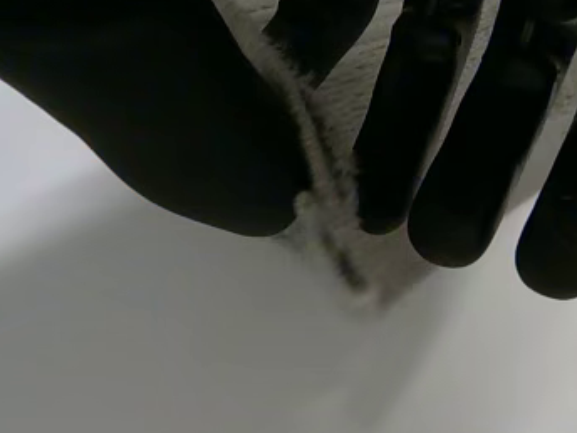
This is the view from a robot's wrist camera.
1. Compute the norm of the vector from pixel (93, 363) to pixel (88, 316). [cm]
1.4 centimeters.
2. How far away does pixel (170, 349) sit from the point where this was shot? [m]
0.202 meters.
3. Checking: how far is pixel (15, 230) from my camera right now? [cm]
20.0 centimeters.
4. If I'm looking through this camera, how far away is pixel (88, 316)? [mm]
199 millimeters.
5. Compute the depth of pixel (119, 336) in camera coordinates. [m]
0.199 meters.
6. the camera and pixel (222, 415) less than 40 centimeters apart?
Yep.
